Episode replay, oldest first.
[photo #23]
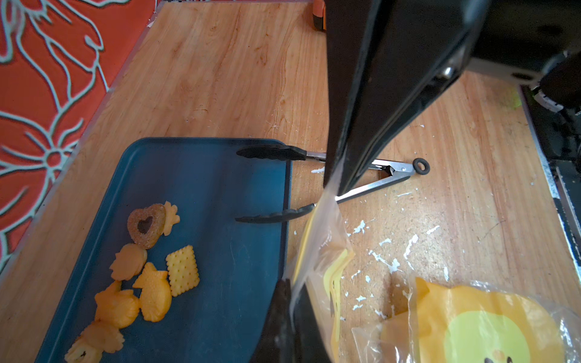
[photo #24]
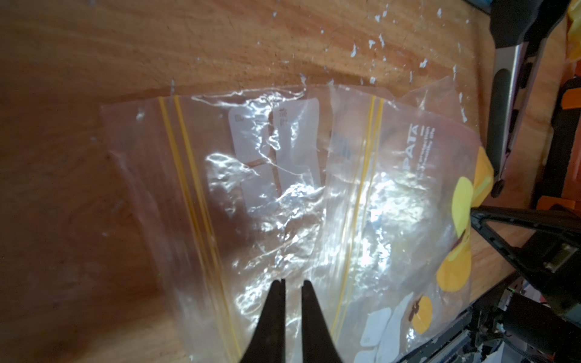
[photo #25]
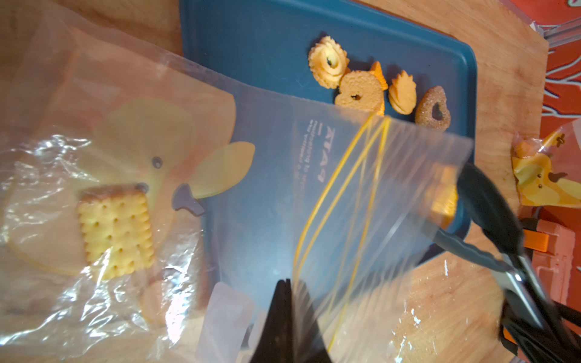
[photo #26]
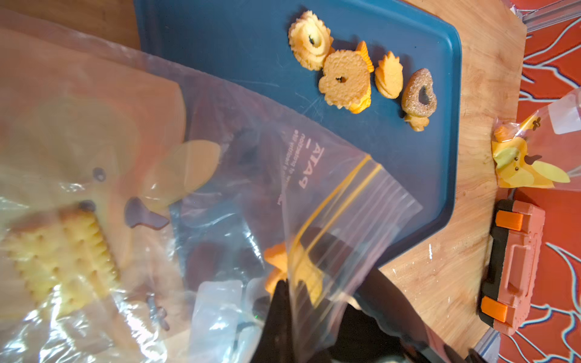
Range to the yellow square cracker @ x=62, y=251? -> 0.108 m
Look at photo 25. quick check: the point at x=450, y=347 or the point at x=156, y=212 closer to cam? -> the point at x=156, y=212
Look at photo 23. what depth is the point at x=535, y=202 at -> 0.255 m
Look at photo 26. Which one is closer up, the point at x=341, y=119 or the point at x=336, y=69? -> the point at x=336, y=69
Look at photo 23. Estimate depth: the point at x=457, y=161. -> 0.284 m
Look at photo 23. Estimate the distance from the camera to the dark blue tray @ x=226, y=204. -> 0.283 m
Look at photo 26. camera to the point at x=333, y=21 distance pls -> 0.184 m
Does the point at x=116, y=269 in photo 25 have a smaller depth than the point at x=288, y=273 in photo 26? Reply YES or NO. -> NO
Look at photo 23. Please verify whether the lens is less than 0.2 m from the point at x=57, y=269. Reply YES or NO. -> NO
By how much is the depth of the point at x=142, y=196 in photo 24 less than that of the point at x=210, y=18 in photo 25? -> 0.056 m
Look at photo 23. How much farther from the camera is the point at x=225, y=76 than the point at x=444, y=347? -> 0.207 m
